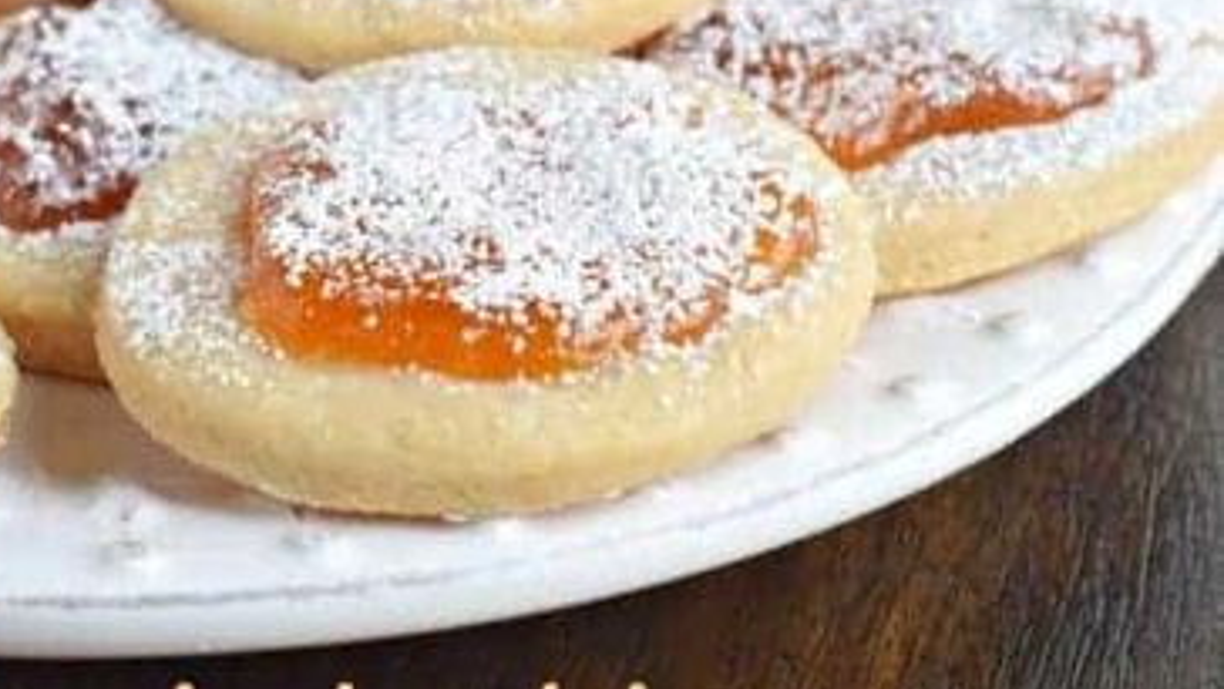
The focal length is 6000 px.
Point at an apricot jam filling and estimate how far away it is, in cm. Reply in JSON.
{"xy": [516, 226], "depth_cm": 47.4}
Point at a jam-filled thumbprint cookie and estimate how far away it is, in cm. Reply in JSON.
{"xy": [482, 284], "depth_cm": 46.9}
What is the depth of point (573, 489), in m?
0.462
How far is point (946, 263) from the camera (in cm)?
49.6
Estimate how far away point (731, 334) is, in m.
0.469
